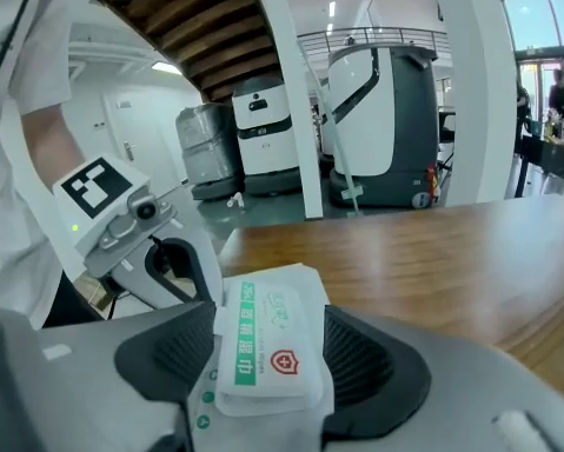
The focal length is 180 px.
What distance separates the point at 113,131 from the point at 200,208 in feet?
6.961

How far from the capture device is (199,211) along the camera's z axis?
1.784m

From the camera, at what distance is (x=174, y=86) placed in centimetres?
273.5

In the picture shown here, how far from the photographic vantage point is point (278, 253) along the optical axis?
0.967 ft

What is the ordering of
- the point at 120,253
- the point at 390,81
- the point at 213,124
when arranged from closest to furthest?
the point at 120,253 → the point at 390,81 → the point at 213,124

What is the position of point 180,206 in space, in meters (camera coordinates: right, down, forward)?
(-1.310, -0.246, 2.083)

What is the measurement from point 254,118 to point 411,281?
1.595 meters

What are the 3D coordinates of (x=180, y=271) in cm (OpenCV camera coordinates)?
(-11.1, 5.1, 17.6)

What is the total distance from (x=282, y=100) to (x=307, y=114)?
2.568ft

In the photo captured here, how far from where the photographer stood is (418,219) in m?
0.288

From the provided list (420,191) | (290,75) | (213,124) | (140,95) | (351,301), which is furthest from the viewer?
(140,95)

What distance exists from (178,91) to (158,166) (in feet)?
5.935

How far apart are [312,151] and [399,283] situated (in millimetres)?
791

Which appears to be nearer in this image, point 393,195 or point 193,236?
point 193,236

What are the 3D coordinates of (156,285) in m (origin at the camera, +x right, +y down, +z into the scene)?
(-0.102, 0.050, 0.122)

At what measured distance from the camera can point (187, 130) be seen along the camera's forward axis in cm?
158.6

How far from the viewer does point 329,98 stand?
3.341ft

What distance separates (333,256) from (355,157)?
3.275 feet

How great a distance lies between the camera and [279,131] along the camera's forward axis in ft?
4.634

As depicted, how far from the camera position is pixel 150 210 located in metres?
0.137

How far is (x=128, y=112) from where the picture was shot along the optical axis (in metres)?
2.007

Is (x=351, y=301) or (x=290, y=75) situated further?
(x=290, y=75)
